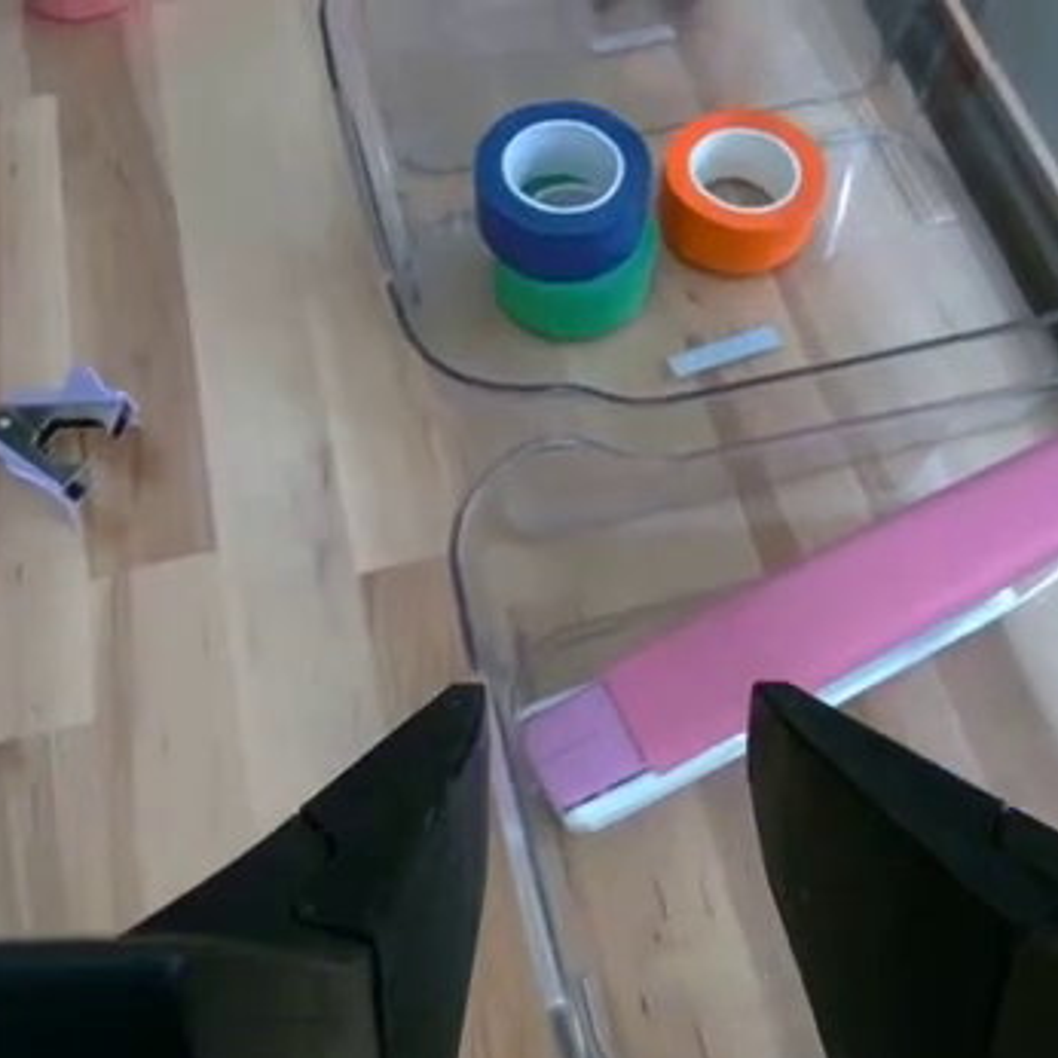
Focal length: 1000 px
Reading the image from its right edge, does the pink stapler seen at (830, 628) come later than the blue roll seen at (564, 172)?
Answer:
No
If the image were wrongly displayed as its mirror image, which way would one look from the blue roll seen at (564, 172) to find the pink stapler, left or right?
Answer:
Left
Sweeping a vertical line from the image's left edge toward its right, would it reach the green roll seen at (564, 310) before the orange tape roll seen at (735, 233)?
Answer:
Yes
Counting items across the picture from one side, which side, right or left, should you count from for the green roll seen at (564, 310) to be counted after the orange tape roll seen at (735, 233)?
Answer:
Right
